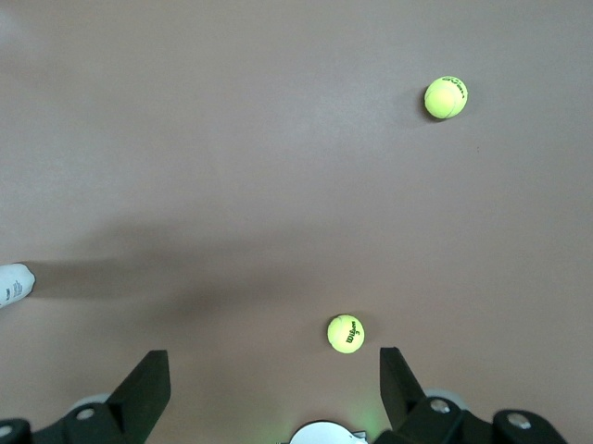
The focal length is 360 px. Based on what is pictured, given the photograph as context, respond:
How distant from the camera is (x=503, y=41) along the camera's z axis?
604 mm

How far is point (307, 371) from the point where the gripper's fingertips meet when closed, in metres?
0.60

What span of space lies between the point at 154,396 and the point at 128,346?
0.67 meters

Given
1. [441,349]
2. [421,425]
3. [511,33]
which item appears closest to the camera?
[421,425]

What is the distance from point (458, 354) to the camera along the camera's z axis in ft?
2.31

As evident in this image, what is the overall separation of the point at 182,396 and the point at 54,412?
27.7 cm

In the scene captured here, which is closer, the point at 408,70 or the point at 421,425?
the point at 421,425

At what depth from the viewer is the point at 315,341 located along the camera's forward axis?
2.315 ft

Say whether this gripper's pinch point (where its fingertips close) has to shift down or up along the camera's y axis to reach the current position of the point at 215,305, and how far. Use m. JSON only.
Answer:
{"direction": "down", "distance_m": 0.101}

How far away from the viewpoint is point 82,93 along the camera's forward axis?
0.64m

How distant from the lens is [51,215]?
0.67 metres

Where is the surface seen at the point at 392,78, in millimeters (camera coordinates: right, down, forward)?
(162, -252, 619)

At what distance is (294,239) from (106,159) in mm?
375

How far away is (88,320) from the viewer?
0.71 metres

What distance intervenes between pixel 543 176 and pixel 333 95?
406mm

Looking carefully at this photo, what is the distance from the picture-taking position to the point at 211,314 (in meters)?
0.70

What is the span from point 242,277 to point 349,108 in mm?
369

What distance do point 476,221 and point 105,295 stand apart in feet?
2.37

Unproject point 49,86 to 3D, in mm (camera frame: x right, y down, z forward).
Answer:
(-445, -245, 633)

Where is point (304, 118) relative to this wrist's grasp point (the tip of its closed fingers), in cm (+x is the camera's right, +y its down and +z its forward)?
(2.1, -24.5, 47.0)

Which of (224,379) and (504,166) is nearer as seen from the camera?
(504,166)

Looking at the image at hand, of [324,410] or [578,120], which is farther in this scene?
[324,410]

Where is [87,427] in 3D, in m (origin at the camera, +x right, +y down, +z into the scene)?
(-0.058, 0.056, 0.097)

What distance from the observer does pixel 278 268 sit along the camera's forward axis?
682 millimetres

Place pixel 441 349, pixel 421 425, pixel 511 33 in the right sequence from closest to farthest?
pixel 421 425 < pixel 511 33 < pixel 441 349

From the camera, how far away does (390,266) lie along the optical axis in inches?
26.62

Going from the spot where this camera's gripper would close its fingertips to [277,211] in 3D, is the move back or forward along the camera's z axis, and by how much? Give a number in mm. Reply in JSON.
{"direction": "forward", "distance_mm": 499}
